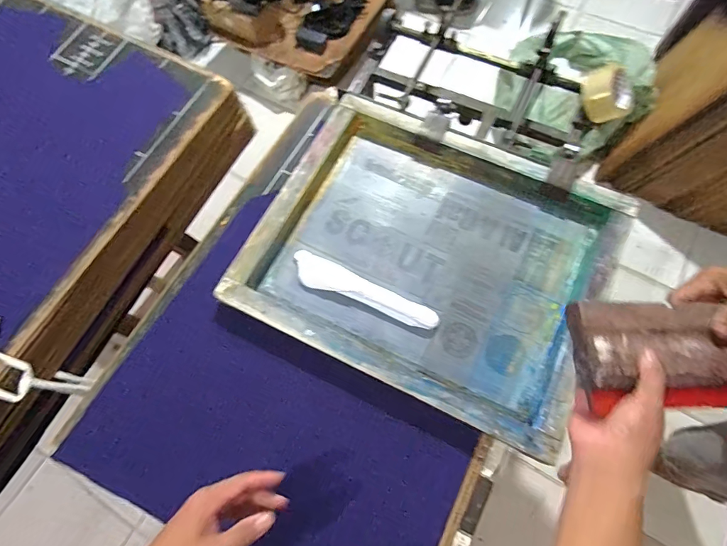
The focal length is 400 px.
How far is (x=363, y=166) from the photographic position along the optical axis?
79.8cm

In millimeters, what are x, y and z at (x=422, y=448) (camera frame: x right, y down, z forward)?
(92, 275, 629)

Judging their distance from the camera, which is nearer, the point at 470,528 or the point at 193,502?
the point at 193,502

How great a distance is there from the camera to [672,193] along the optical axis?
149.7 cm

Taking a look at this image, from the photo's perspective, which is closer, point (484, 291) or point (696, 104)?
point (484, 291)

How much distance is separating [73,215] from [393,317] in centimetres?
83.5

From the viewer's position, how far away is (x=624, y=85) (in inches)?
31.89

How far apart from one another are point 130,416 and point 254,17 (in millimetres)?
1652

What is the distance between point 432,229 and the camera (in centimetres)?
74.4

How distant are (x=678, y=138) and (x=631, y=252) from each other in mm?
480

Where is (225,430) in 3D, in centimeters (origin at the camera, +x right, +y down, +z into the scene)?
(-22.6, 25.7, 65.7)

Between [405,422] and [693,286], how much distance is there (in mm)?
434

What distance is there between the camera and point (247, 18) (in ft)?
5.43

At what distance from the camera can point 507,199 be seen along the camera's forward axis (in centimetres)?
77.6

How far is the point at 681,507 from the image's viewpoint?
48.73 inches

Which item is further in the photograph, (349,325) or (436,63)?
(436,63)

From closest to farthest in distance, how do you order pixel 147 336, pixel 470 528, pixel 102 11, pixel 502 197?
1. pixel 470 528
2. pixel 147 336
3. pixel 502 197
4. pixel 102 11

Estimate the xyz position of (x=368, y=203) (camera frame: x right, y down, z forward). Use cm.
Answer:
(1.0, -13.2, 76.5)

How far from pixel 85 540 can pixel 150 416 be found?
1091 millimetres

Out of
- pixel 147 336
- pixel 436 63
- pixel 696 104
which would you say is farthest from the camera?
pixel 436 63

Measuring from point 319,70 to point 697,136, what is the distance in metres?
1.42

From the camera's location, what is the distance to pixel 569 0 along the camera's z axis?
6.924 feet

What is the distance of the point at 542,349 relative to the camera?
2.169ft
